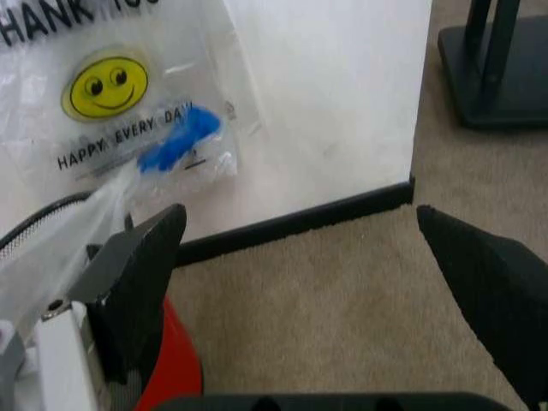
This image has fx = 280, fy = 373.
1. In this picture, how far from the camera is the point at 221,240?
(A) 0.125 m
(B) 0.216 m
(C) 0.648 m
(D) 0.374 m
C
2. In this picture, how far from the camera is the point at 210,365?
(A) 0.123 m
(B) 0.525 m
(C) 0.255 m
B
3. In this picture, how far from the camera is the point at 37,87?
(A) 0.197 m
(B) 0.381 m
B
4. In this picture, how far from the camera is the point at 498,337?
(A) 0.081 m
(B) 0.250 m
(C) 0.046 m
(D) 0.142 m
A
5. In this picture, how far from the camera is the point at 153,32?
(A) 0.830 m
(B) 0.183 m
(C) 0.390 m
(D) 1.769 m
C
